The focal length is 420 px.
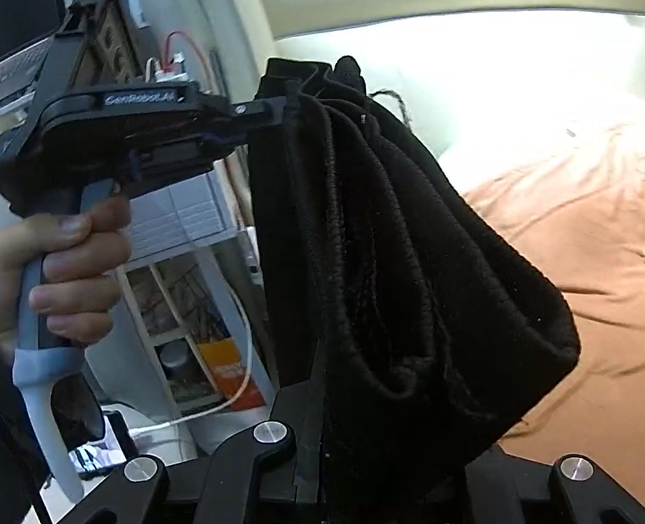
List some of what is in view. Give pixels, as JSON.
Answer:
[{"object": "small black knit garment", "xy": [398, 248]}]

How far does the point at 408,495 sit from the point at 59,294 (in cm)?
15.9

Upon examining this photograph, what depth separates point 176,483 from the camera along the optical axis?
0.219 ft

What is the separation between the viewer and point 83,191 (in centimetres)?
16.9

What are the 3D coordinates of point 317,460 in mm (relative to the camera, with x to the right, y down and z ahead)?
(-2, 37, 74)

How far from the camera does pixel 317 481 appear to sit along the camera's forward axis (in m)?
0.07

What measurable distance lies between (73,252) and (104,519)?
0.440 ft

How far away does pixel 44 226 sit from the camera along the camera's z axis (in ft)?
0.51

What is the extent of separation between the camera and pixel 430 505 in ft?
0.22

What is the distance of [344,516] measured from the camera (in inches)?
2.68

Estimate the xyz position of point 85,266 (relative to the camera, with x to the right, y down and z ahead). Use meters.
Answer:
(-0.101, 0.003, 0.164)

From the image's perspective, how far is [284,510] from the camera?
6.5cm

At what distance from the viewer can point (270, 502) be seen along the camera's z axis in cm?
6.4

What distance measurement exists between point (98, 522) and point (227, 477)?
0.03 meters
